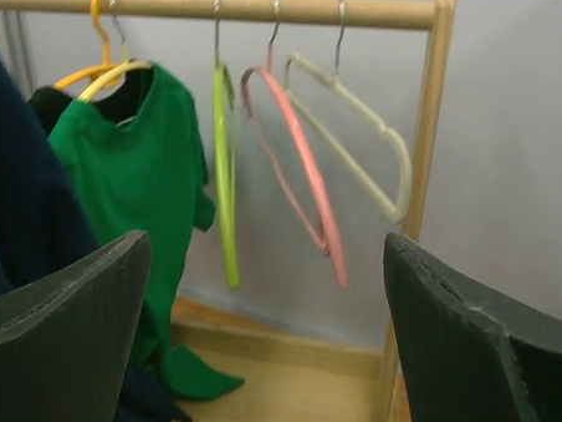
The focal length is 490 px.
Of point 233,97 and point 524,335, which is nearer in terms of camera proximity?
point 524,335

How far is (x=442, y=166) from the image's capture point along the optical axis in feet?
2.19

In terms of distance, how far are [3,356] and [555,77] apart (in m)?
0.64

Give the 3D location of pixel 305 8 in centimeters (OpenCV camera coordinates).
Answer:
(2.3, -19.5, 45.4)

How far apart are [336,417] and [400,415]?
0.319 ft

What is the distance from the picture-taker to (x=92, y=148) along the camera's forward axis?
448 millimetres

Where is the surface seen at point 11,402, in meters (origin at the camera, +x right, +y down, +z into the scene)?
(-0.042, 0.030, 0.078)

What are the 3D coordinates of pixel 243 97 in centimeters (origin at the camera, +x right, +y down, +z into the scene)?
(-5.8, -17.3, 73.2)

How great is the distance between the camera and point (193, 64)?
0.78 meters

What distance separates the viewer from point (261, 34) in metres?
0.70

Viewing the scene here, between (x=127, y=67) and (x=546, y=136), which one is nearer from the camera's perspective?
(x=127, y=67)

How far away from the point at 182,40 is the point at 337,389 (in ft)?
1.97

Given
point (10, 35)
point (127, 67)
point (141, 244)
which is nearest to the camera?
point (141, 244)

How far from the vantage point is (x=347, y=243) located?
0.79m

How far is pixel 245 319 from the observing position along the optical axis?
915 millimetres

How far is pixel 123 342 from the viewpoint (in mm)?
130

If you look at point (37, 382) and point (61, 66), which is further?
point (61, 66)

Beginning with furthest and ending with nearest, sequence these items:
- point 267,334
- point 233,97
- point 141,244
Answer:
point 267,334 > point 233,97 > point 141,244

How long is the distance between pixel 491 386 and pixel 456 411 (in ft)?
0.06

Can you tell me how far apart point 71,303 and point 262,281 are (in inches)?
31.81

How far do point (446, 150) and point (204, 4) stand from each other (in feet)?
1.23

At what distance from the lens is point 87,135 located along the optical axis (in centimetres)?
44.1

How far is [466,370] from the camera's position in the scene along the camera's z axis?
85 mm
